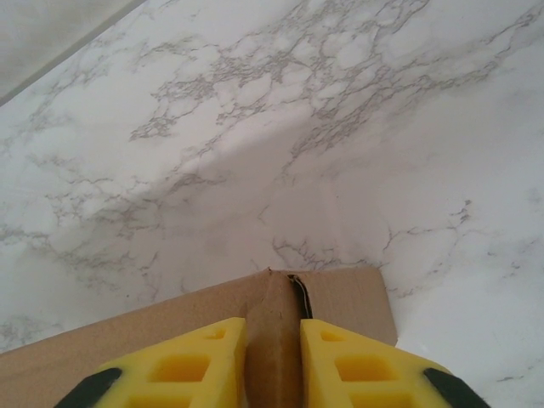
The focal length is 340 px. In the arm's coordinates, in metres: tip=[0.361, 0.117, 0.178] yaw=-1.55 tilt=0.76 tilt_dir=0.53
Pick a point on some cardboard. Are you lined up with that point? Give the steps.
Cardboard: pixel (354, 292)
Going straight down, the gripper lands at: (273, 335)
Gap right in the image ≈ 0.008 m
Gap up in the image ≈ 0.010 m
Image right, in the arm's axes = (cos(yaw), sin(yaw)) = (cos(-1.55), sin(-1.55)) = (0.021, -1.000)
Image up, in the arm's axes = (-sin(yaw), cos(yaw)) = (1.000, 0.021)
Move = gap right × image right + gap up × image up = 0.008 × (0.021, -1.000) + 0.010 × (1.000, 0.021) = (0.010, -0.008) m
Goal = tip + move = (0.361, 0.117) + (0.010, -0.008) = (0.371, 0.109) m
Distance to move = √(0.010² + (-0.008)²) = 0.013 m
Lined up (within 0.02 m)? 0.013 < 0.02, so yes
